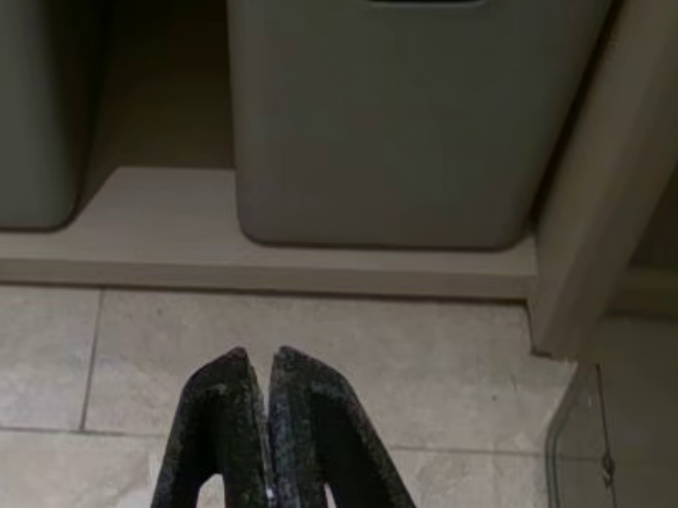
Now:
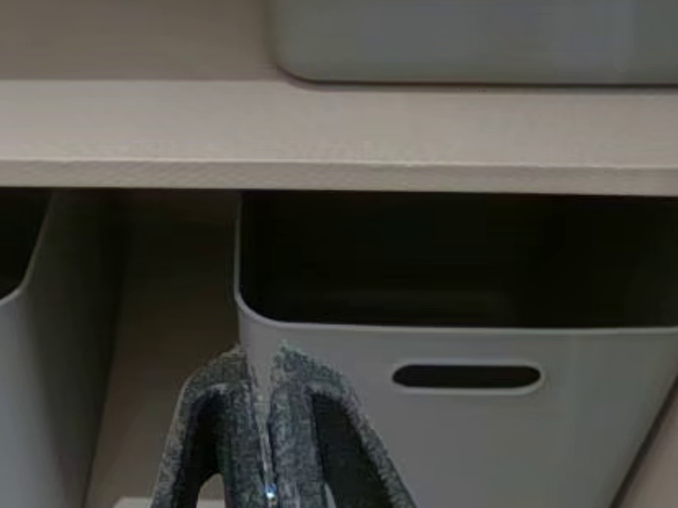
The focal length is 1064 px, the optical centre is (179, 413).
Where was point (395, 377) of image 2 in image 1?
out of view
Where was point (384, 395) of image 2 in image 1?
[354, 12]
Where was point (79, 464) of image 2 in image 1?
[82, 112]
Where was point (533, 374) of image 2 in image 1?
out of view
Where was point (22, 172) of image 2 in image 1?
out of view
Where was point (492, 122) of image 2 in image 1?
out of view
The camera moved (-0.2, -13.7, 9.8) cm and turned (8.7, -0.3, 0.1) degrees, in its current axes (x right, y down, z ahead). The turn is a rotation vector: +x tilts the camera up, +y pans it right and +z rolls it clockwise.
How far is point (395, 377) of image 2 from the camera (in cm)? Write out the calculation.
Same point in image 1: out of view, so can't triangulate
Estimated depth ≈ 58.9 cm
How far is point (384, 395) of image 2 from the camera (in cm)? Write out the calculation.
Same point in image 1: (354, 12)
Lens distortion: small
Corrected for the turn = (354, 12) rotated by (-8.7, 0.3, -0.1) degrees = (351, 187)
Parallax in y = 187 - 395 = -208 px
Pixels from centre = 187 - 413 = -226 px
Depth = (focal length × move down - pixels from centre × move ahead) / parallax = (1064 × (-13.7) - (-226) × 9.8) / (-208) = (-14576.8 - (-2214.8)) / (-208) = -12362 / (-208) = 59.4 cm
